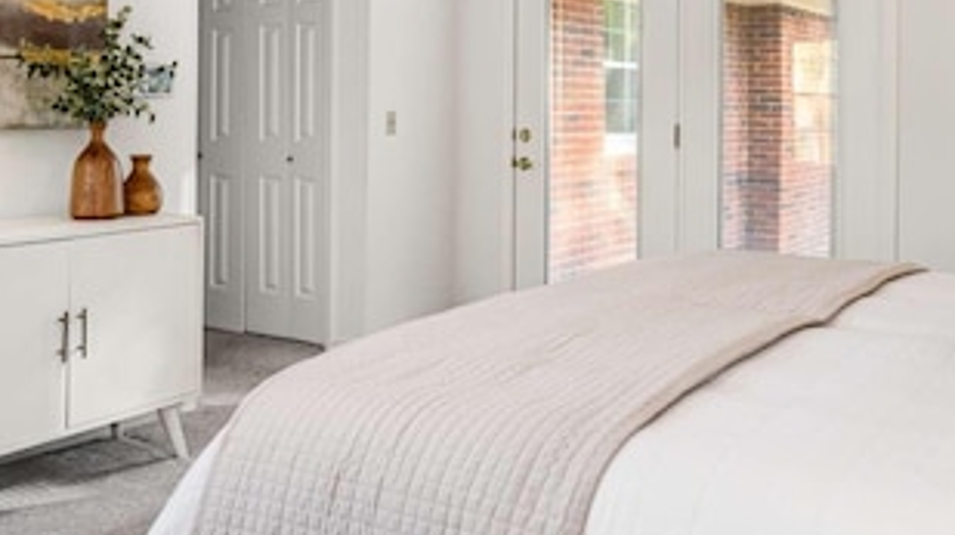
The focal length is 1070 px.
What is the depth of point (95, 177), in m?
3.328
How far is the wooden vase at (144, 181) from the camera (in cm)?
348.2
